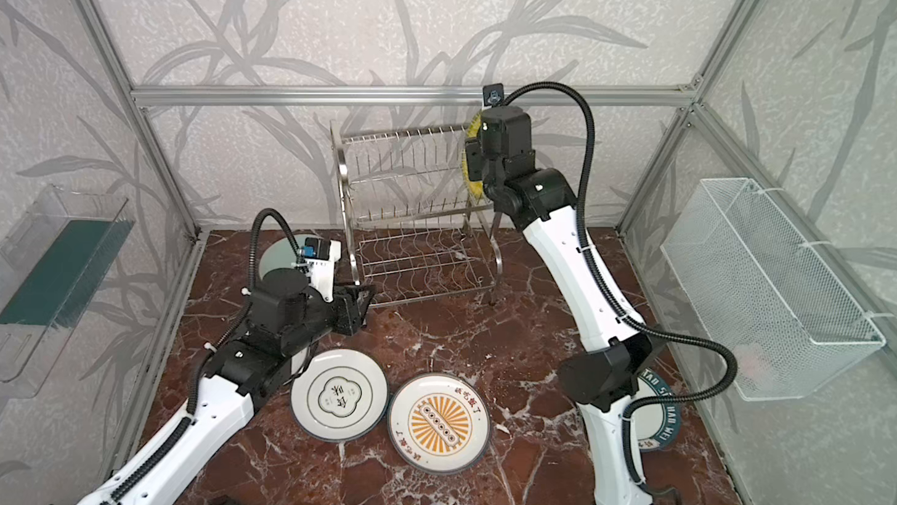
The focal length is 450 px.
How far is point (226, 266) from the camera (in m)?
1.166
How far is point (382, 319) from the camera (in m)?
1.059
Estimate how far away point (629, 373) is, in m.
0.595
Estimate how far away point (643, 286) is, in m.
1.174
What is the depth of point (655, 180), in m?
1.123
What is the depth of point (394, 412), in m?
0.889
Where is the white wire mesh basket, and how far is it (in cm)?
(758, 321), 80.7 cm
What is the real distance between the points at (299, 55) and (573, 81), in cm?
58.1
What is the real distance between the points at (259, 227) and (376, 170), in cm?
64.0
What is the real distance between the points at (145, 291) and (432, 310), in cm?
67.6
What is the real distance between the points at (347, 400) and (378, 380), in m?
0.075
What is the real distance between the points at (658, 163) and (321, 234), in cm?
85.9
